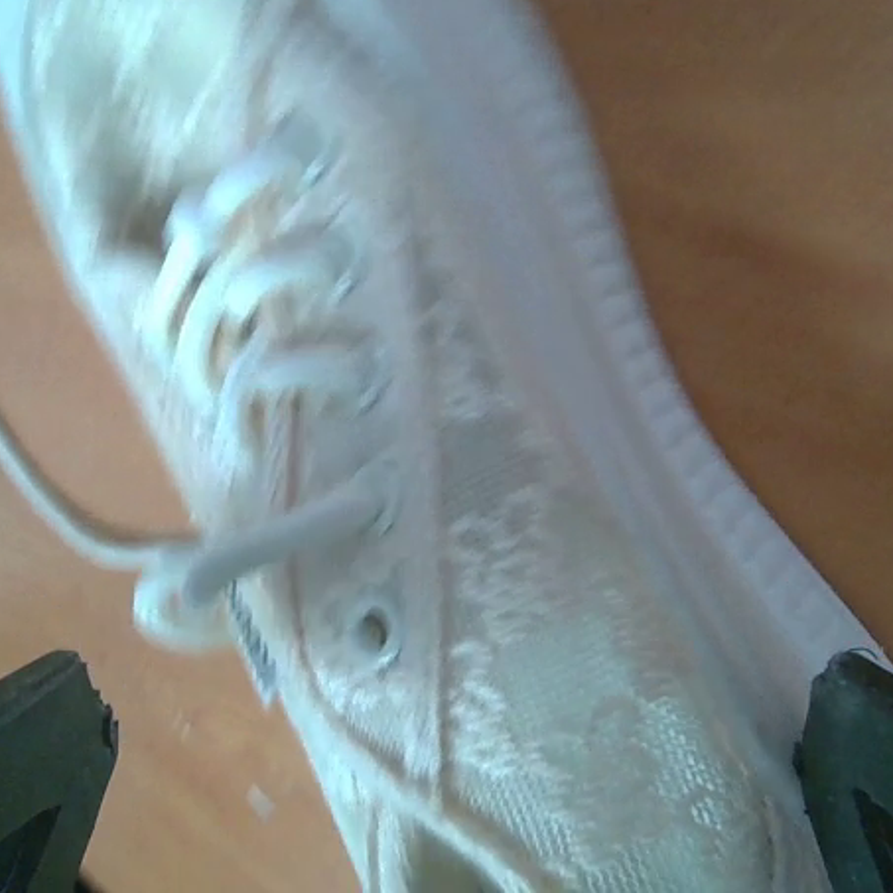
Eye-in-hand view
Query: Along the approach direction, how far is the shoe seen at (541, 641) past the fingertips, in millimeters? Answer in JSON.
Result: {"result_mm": 18}
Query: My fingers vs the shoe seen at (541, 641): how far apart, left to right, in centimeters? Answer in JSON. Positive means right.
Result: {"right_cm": 1.3}
